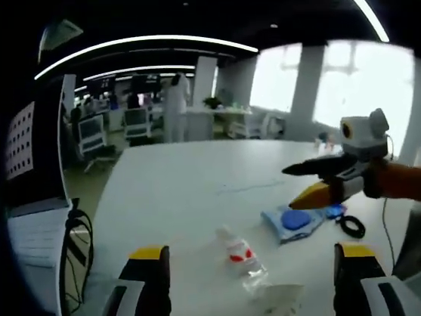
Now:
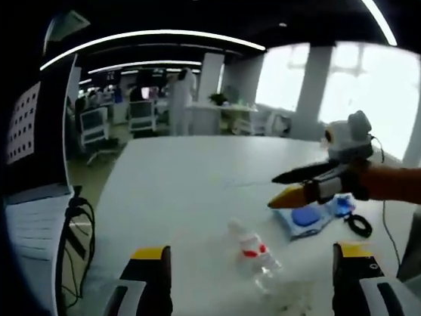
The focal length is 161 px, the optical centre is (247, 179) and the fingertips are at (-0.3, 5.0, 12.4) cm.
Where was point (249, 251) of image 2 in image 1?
[235, 256]
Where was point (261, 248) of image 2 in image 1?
[247, 253]
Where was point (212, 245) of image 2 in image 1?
[203, 251]
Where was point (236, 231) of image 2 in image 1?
[225, 237]
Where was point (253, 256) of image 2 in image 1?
[240, 261]
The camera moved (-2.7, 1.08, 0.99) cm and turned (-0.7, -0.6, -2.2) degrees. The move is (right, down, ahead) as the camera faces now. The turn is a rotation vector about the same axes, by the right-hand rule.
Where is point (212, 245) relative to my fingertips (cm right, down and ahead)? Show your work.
Same point in image 1: (203, 251)
Lens distortion: too large to triangulate
Estimated depth ≈ 32.4 cm
Right of the camera ≈ -7.5 cm
Down from the camera ≈ 14.4 cm
Offset = (right, down, depth) - fingertips = (-7.5, 14.4, 32.4) - (-0.3, 5.0, 12.4) = (-7.2, 9.4, 20.0) cm
If I closed now, would that point be between the fingertips? no
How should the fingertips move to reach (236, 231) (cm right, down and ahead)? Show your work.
Same point in image 1: (225, 237)
Lens distortion: too large to triangulate
Estimated depth ≈ 32.1 cm
Right of the camera ≈ -2.1 cm
Down from the camera ≈ 10.9 cm
Offset = (right, down, depth) - fingertips = (-2.1, 10.9, 32.1) - (-0.3, 5.0, 12.4) = (-1.8, 5.9, 19.7) cm
If I closed now, would that point be between the fingertips? no
